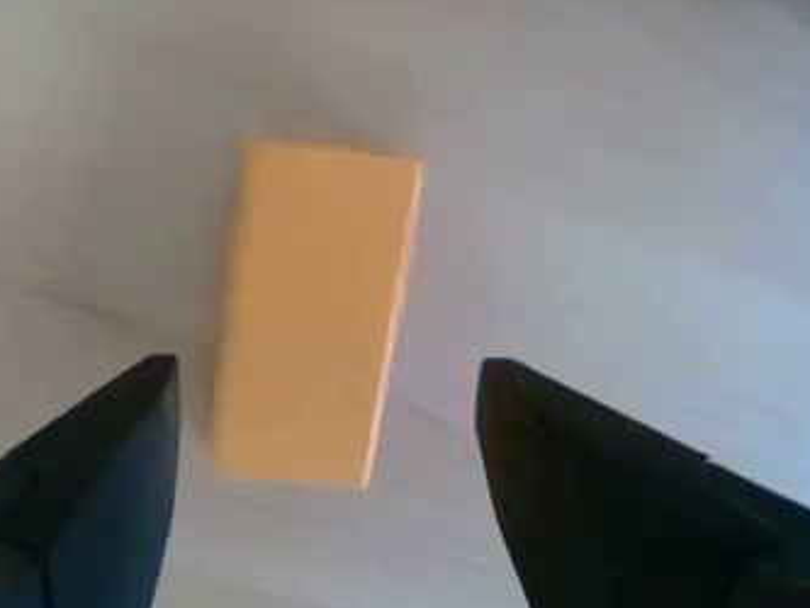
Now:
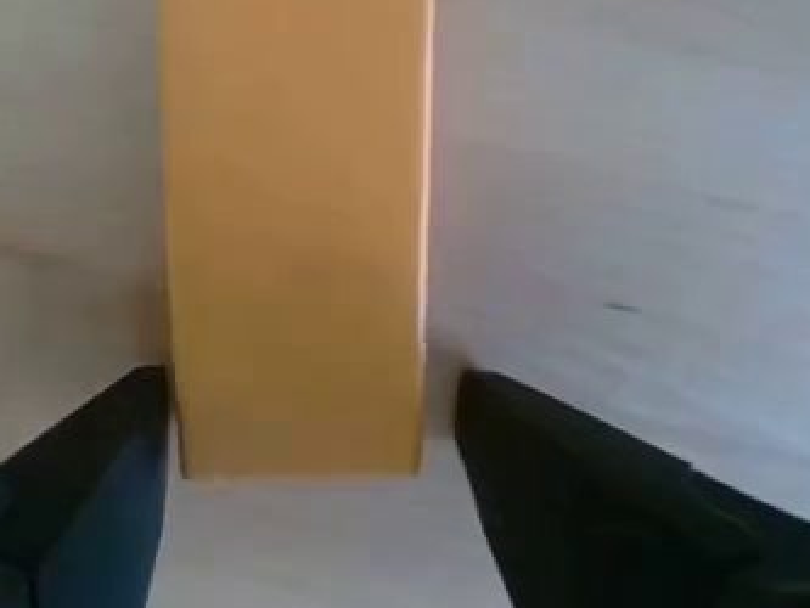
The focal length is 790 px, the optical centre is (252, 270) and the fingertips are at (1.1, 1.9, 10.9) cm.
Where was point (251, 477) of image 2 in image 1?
[263, 473]
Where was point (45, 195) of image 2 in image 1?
[134, 280]
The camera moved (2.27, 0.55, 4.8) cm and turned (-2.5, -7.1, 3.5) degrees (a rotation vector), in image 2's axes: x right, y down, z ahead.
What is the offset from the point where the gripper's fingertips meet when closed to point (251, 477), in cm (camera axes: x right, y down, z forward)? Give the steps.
Match in image 1: (263, 473)
Lens distortion: small
Corrected for the turn = (263, 473) rotated by (2.5, 7.1, -3.5) degrees = (372, 434)
Parallax in x = 372 - 251 = 121 px
Pixels from centre = 372 - 252 = 120 px
Depth = (focal length × move right - pixels from centre × move ahead) / parallax = (790 × 2.27 - 120 × 4.8) / 121 = (1793.3 - 576) / 121 = 1217.3 / 121 = 10.1 cm
Right of the camera = (x - centre x) × depth / focal length = (251 - 252) × 10.1 / 790 = 0.0 cm
Down from the camera = (y - centre y) × depth / focal length = (477 - 270) × 10.1 / 790 = 2.6 cm
From the fingertips = (right, down, depth) - fingertips = (0.0, 2.6, 10.1) - (1.1, 1.9, 10.9) = (-1.1, 0.7, -0.8) cm
Is that point where the fingertips would close? yes
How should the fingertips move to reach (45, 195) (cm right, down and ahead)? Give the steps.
Match in image 1: (134, 280)
Lens distortion: small
Corrected for the turn = (134, 280) rotated by (2.5, 7.1, -3.5) degrees = (232, 250)
Parallax in x = 232 - 45 = 187 px
Pixels from centre = 232 - 252 = -20 px
Depth = (focal length × move right - pixels from centre × move ahead) / parallax = (790 × 2.27 - (-20) × 4.8) / 187 = (1793.3 - (-96)) / 187 = 1889.3 / 187 = 10.1 cm
Right of the camera = (x - centre x) × depth / focal length = (45 - 252) × 10.1 / 790 = -2.6 cm
Down from the camera = (y - centre y) × depth / focal length = (195 - 270) × 10.1 / 790 = -1.0 cm
From the fingertips = (right, down, depth) - fingertips = (-2.6, -1.0, 10.1) - (1.1, 1.9, 10.9) = (-3.7, -2.9, -0.8) cm
Is that point where the fingertips would close? no
